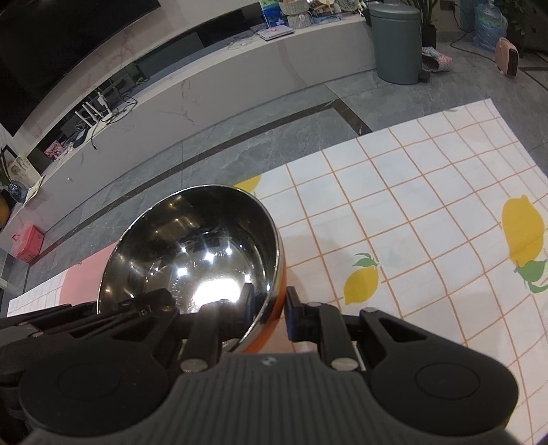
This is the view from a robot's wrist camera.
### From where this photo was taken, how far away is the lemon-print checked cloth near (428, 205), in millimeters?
The depth is 240 mm.

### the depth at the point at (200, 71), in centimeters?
The depth is 99.1 cm.

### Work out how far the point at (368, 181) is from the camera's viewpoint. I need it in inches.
Approximately 11.0 in.

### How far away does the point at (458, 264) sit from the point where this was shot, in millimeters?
It's roughly 199 mm from the lens.

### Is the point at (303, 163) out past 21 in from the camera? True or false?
false

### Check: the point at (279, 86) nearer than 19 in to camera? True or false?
false

